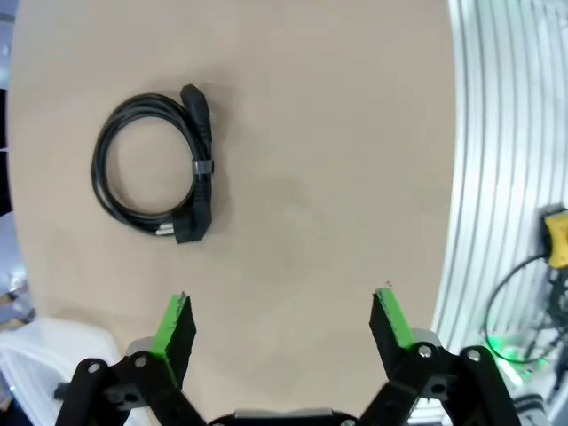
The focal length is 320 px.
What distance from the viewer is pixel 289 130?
300mm

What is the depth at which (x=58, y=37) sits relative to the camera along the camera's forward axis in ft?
1.004

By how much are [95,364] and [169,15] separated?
0.341m

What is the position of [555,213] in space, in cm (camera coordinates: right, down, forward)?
(46.0, -0.8, 40.6)

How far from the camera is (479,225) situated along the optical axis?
17.11 inches

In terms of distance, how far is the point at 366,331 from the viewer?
1.110ft

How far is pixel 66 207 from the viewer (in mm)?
358

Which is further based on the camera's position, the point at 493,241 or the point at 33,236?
the point at 493,241

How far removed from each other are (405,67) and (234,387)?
426mm

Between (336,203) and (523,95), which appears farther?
(523,95)

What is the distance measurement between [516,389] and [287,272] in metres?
0.448

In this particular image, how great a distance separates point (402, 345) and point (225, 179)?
25.6 centimetres

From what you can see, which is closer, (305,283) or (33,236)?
(305,283)

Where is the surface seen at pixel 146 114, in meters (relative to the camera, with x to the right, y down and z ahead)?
(-0.145, -0.110, 0.310)

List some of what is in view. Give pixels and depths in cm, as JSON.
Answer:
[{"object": "bin", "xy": [32, 364], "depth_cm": 37.7}]

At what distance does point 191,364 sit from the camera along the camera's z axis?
0.385m

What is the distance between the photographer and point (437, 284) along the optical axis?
0.314 m

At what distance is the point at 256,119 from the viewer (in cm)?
30.2
